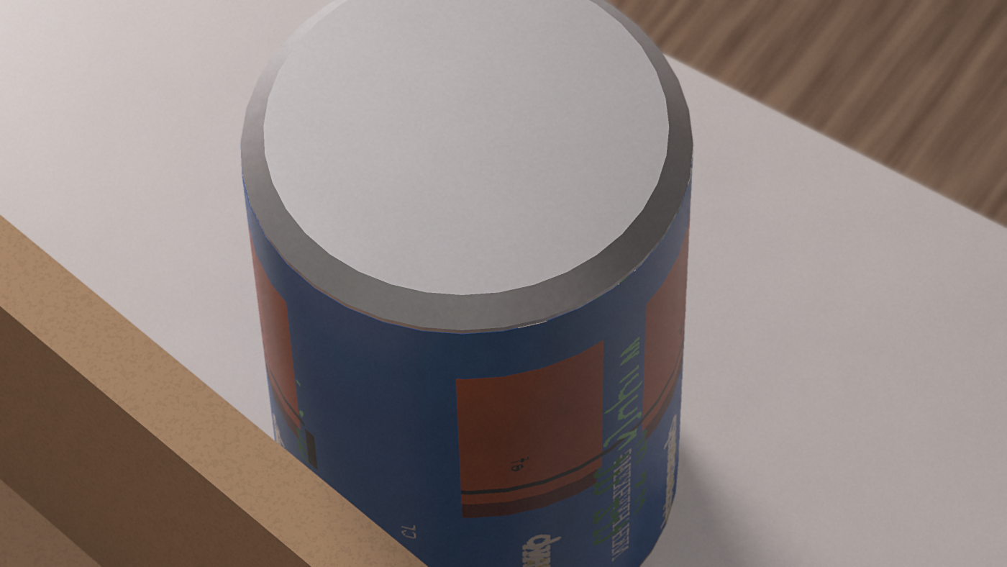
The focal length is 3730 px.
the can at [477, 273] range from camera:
0.590 m.
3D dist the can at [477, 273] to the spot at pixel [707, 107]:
0.164 m.
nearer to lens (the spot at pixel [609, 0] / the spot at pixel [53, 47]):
The spot at pixel [53, 47].
